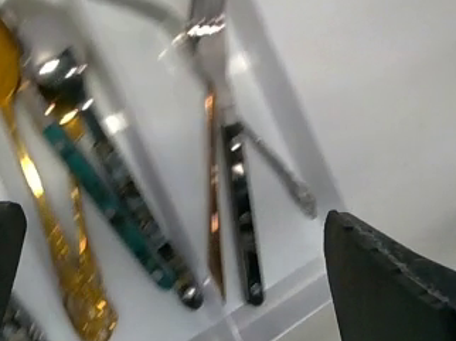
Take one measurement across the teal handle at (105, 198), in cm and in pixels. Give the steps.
True size ≈ 11.5 cm
Endpoints: (50, 125), (172, 288)
Size in pixels = √((172 - 50)² + (288 - 125)²) = 204 px
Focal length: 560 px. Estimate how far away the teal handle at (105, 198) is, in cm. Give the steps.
Depth = focal length × true size / size in pixels = 560 × 11.5 / 204 = 31.6 cm
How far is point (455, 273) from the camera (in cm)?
9.8
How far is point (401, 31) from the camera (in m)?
0.433
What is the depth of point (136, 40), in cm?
34.4
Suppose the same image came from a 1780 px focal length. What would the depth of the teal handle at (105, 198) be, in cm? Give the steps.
Depth = focal length × true size / size in pixels = 1780 × 11.5 / 204 = 100.3 cm
